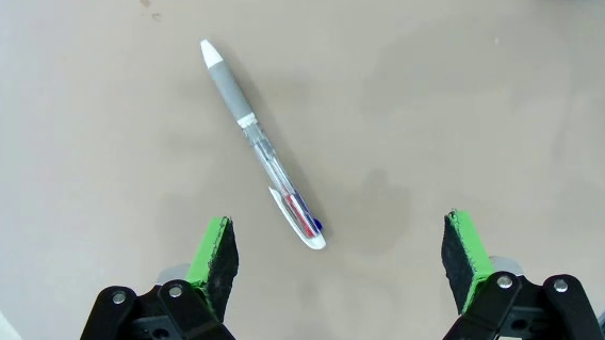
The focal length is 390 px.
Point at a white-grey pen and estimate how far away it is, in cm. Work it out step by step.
Position in the image: (285, 194)
Edges: (201, 48), (318, 249)
Span in pixels = √((318 − 201)² + (249 − 48)²) = 233 px
Actual span ≈ 13.9 cm
Depth = focal length × actual span / span in pixels = 390 × 13.9 / 233 = 23.3 cm
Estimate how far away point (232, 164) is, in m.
0.227
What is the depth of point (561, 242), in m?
0.245
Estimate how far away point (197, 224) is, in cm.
23.1
